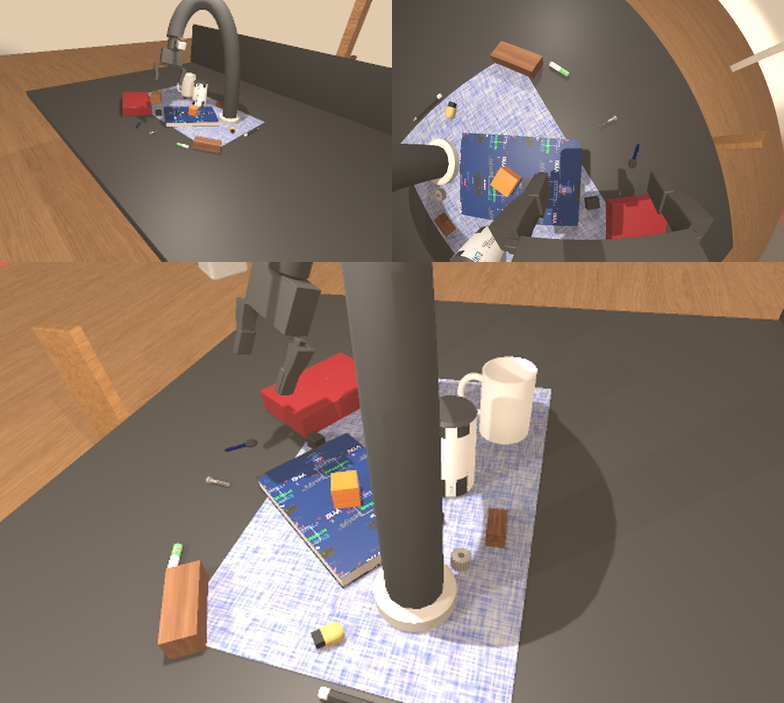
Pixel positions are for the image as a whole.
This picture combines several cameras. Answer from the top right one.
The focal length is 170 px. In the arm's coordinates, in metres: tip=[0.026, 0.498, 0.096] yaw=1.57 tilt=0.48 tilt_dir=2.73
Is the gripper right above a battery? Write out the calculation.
Battery: pixel (559, 69)
Spot straight below the gripper: (575, 168)
Gap right in the image ≈ -0.029 m
Gap up in the image ≈ 0.187 m
Image right, in the arm's axes = (cos(yaw), sin(yaw)) = (cos(1.57), sin(1.57)) = (0.001, 1.000)
Image up, in the arm's axes = (-sin(yaw), cos(yaw)) = (-1.000, 0.001)
Move = gap right × image right + gap up × image up = -0.029 × (0.001, 1.000) + 0.187 × (-1.000, 0.001) = (-0.187, -0.029) m
New position = tip + move = (0.026, 0.498) + (-0.187, -0.029) = (-0.161, 0.469) m
Length of the move = √((-0.187)² + (-0.029)²) = 0.189 m
Lined up (within 0.02 m)? 0.189 ≥ 0.02, so no
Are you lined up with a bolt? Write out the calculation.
Bolt: pixel (608, 121)
Spot straight below the gripper: (575, 168)
Gap right in the image ≈ 0.066 m
Gap up in the image ≈ 0.087 m
Image right, in the arm's axes = (cos(yaw), sin(yaw)) = (cos(1.57), sin(1.57)) = (0.001, 1.000)
Image up, in the arm's axes = (-sin(yaw), cos(yaw)) = (-1.000, 0.001)
Move = gap right × image right + gap up × image up = 0.066 × (0.001, 1.000) + 0.087 × (-1.000, 0.001) = (-0.087, 0.066) m
New position = tip + move = (0.026, 0.498) + (-0.087, 0.066) = (-0.061, 0.564) m
Length of the move = √((-0.087)² + 0.066²) = 0.109 m
Lined up (within 0.02 m)? 0.109 ≥ 0.02, so no
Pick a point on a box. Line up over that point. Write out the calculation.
Box: pixel (632, 217)
Spot straight below the gripper: (575, 168)
Gap right in the image ≈ 0.101 m
Gap up in the image ≈ -0.093 m
Image right, in the arm's axes = (cos(yaw), sin(yaw)) = (cos(1.57), sin(1.57)) = (0.001, 1.000)
Image up, in the arm's axes = (-sin(yaw), cos(yaw)) = (-1.000, 0.001)
Move = gap right × image right + gap up × image up = 0.101 × (0.001, 1.000) + (-0.093) × (-1.000, 0.001) = (0.093, 0.101) m
New position = tip + move = (0.026, 0.498) + (0.093, 0.101) = (0.119, 0.599) m
Length of the move = √(0.093² + 0.101²) = 0.137 m
Lined up before the move (within 0.02 m)? 0.137 ≥ 0.02, so no
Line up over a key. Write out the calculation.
Key: pixel (634, 159)
Spot straight below the gripper: (575, 168)
Gap right in the image ≈ 0.119 m
Gap up in the image ≈ 0.013 m
Image right, in the arm's axes = (cos(yaw), sin(yaw)) = (cos(1.57), sin(1.57)) = (0.001, 1.000)
Image up, in the arm's axes = (-sin(yaw), cos(yaw)) = (-1.000, 0.001)
Move = gap right × image right + gap up × image up = 0.119 × (0.001, 1.000) + 0.013 × (-1.000, 0.001) = (-0.013, 0.119) m
New position = tip + move = (0.026, 0.498) + (-0.013, 0.119) = (0.013, 0.617) m
Length of the move = √((-0.013)² + 0.119²) = 0.120 m
Lined up before the move (within 0.02 m)? 0.120 ≥ 0.02, so no
